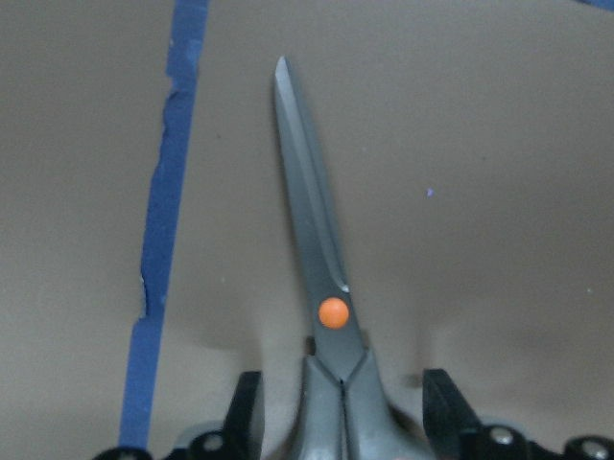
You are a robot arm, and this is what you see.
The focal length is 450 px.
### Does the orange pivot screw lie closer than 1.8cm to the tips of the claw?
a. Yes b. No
b

